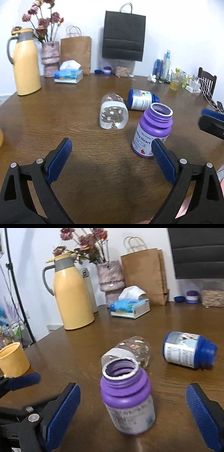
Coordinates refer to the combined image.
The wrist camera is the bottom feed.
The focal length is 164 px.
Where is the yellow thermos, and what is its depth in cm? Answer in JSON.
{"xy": [72, 298], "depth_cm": 58.7}
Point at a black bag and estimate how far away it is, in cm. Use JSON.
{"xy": [202, 239], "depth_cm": 47.1}
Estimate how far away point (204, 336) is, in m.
0.405
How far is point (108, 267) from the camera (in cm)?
72.1
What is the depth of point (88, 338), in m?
0.529
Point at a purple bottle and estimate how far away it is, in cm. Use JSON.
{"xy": [126, 398], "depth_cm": 16.8}
